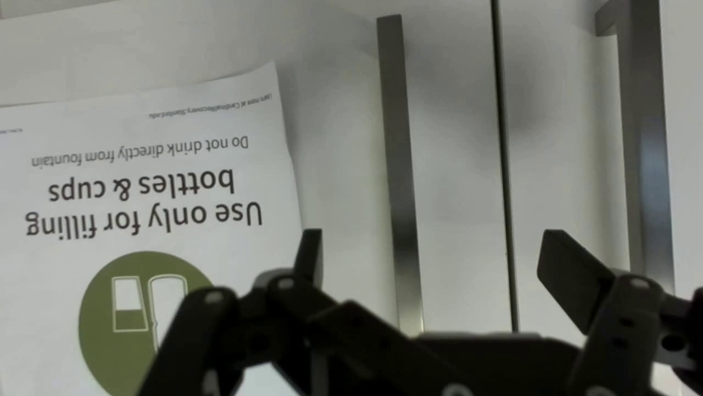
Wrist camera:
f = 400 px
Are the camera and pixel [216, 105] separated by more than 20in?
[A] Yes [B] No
B
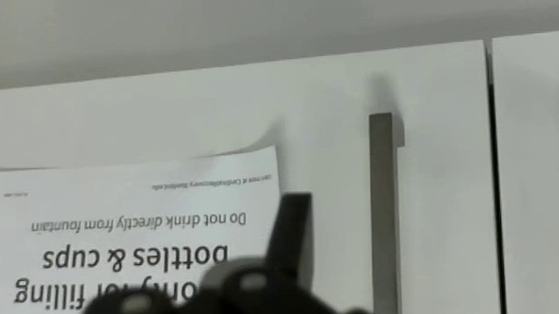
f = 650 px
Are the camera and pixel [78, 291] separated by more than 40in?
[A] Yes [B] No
B
